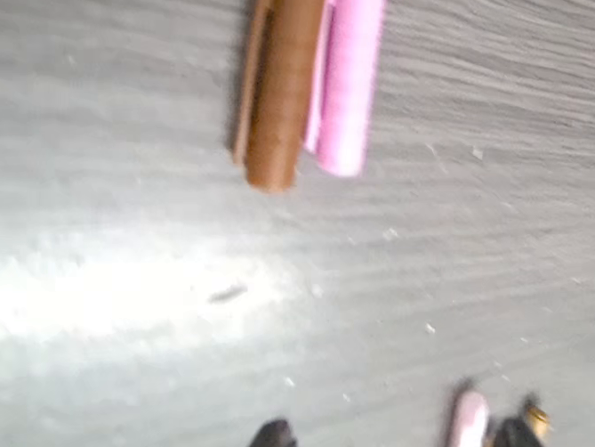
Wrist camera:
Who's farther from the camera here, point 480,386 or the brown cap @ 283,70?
Farther: point 480,386

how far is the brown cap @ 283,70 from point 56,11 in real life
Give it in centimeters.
The distance is about 5.1 cm.

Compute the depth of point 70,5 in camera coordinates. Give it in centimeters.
Point 70,5 sits about 13.0 cm away.

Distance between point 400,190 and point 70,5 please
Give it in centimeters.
roughly 11.4 cm

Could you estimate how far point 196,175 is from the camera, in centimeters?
About 16.3 cm from the camera.

